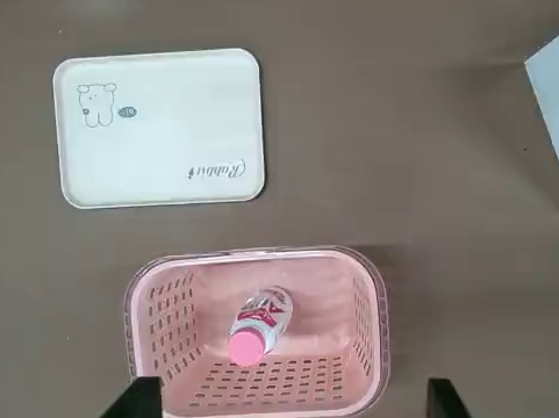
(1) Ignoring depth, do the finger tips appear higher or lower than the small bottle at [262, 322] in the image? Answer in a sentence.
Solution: The finger tips are lower in the image.
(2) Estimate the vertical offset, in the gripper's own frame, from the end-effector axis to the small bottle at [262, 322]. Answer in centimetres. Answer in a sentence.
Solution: The up/down offset of the small bottle at [262, 322] from the tool axis, in the gripper's own frame, is 8.8 centimetres down.
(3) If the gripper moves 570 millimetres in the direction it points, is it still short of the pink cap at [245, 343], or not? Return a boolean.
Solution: false
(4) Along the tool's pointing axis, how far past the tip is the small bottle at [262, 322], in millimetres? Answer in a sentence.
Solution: Measured along the approach axis, the fingertips are short of the small bottle at [262, 322] by 343 millimetres.
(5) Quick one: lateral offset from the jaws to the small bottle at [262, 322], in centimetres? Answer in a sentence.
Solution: The horizontal offset in the image from the tool tip to the small bottle at [262, 322] is 6.5 centimetres to the left.
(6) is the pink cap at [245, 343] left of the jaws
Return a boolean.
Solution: true
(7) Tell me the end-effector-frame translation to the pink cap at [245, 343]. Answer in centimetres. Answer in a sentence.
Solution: In the end effector's own frame, reaching the pink cap at [245, 343] takes a move of 7.7 centimetres to the left, 10.0 centimetres down and 31.0 centimetres forward.
